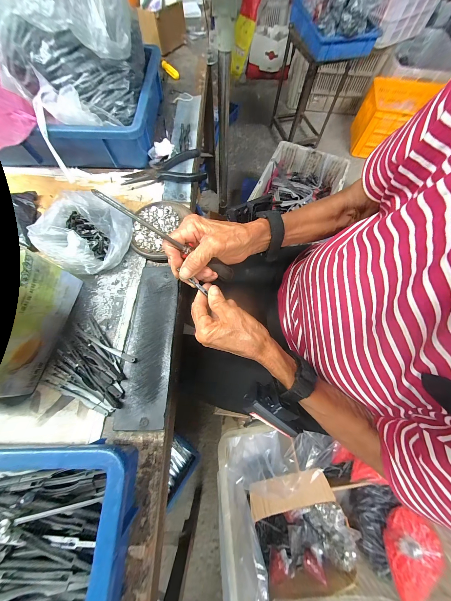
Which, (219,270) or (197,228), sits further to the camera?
(219,270)

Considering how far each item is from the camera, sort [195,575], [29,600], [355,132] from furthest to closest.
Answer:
1. [355,132]
2. [195,575]
3. [29,600]

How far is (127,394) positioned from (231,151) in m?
1.59

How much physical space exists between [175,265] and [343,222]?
264 millimetres

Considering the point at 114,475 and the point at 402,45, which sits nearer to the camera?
the point at 114,475

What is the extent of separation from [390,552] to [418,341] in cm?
71.1

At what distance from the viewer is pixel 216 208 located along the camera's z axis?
1217mm

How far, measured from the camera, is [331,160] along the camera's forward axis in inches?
37.58

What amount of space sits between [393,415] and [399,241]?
0.596 ft

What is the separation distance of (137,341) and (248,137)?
1.70m

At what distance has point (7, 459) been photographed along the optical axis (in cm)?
16.5

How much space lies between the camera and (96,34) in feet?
0.92

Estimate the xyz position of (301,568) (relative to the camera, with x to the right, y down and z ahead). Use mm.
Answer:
(206, 728, 538)

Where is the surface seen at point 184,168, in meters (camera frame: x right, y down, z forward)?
(-0.081, -0.259, 0.388)

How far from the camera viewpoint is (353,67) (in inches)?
49.58

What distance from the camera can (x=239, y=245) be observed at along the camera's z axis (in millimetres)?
229

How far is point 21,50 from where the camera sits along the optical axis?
29.4 cm

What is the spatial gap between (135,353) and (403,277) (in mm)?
303

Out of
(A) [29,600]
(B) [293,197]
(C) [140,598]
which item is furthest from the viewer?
(B) [293,197]

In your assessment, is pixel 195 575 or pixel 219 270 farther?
pixel 195 575

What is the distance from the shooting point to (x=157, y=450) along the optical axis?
23.0cm

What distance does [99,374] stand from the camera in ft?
0.80

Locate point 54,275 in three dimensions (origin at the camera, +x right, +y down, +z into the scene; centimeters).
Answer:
(-21.7, -3.2, 25.2)
